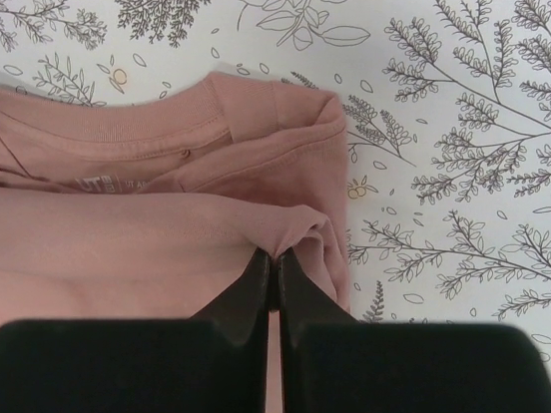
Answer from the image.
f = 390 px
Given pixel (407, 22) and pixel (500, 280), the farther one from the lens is pixel (500, 280).
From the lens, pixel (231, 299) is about 3.6 inches away.
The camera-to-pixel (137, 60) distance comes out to 7.6 inches.
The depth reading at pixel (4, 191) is 8.2 inches.
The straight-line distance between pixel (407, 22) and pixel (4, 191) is 8.5 inches.
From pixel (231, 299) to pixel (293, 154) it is 4.0 inches.
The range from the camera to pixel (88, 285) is 7.9 inches.
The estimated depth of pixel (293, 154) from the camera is 7.1 inches.
